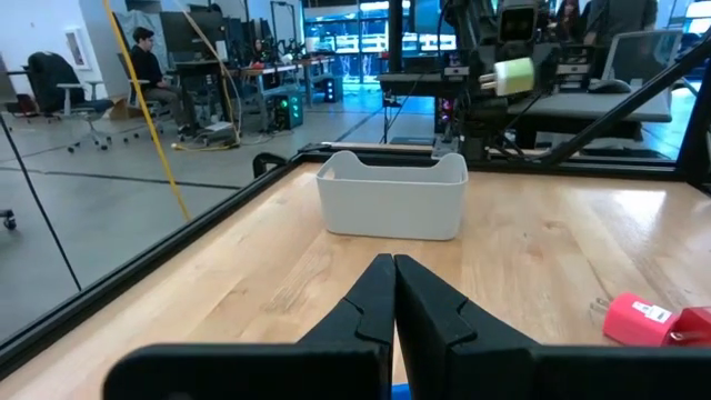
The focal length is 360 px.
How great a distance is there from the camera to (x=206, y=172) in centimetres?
335.5

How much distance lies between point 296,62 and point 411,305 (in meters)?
4.751

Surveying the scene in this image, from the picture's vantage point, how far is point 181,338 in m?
0.327

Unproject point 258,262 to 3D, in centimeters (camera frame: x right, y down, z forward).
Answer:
(-12.2, 7.3, 43.6)

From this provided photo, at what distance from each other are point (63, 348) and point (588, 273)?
1.724 feet

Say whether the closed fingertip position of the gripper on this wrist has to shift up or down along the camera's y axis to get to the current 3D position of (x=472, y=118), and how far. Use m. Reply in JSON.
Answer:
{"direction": "up", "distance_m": 0.183}

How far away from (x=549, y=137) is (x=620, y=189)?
0.464 m

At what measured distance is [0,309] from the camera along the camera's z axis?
5.559 ft

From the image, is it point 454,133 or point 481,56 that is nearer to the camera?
point 481,56

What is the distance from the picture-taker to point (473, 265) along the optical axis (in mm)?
417

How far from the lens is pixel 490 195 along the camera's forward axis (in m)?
0.603

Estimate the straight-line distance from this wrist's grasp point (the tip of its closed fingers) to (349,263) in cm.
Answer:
32.4

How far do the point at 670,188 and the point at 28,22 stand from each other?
6355 millimetres

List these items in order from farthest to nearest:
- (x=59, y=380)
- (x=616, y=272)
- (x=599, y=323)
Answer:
1. (x=616, y=272)
2. (x=599, y=323)
3. (x=59, y=380)

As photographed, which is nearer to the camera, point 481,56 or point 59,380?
point 59,380

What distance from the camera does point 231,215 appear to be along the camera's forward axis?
56.1 cm

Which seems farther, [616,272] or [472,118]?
[472,118]

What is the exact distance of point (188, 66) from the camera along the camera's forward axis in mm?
3770

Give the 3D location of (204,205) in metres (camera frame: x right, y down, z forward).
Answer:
(-1.143, 0.015, 2.669)

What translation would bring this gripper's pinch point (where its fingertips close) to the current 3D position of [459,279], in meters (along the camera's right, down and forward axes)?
(0.100, 0.065, 0.284)

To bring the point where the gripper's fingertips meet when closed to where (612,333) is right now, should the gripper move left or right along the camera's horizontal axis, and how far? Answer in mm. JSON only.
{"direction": "right", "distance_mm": 208}

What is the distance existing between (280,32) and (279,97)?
85.2 centimetres

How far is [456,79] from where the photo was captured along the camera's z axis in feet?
3.568

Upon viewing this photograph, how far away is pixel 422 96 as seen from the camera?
1.175 m

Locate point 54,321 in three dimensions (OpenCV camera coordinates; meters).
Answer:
(-0.279, 0.109, 0.327)

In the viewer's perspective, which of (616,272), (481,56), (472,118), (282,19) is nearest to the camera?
(616,272)

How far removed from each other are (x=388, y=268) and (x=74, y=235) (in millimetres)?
2908
